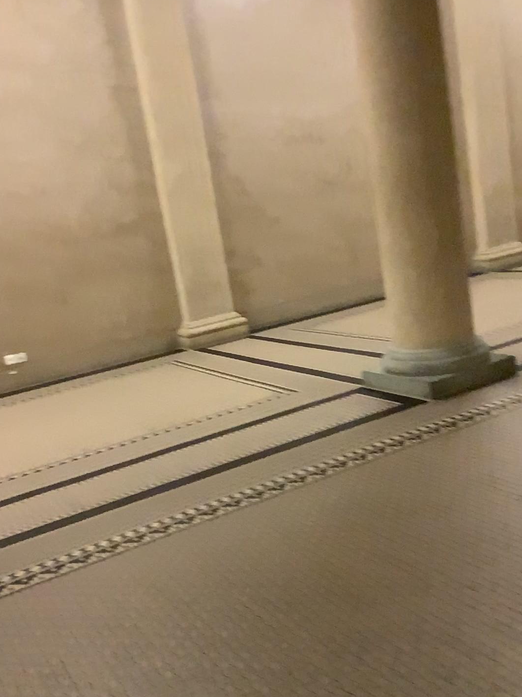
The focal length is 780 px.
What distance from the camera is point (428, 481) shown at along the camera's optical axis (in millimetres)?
3572

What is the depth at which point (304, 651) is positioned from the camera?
2.42 metres

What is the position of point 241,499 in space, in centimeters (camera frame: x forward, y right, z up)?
(373, -10, -72)

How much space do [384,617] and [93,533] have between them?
1.59 metres

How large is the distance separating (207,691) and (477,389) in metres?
3.03

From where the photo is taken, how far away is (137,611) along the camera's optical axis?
9.27 feet

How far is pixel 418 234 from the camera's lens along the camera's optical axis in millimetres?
4922

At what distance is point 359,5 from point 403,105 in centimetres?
64

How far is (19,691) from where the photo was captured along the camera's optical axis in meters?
2.44

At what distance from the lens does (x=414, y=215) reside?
490cm

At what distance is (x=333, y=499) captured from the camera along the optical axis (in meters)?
3.55

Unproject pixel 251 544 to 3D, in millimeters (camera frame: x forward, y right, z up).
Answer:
(3222, -37, -807)

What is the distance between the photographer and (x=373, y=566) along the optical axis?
2.87 meters

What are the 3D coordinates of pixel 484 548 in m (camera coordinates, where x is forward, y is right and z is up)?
(2.88, 0.82, -0.73)

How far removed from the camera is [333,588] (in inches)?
109
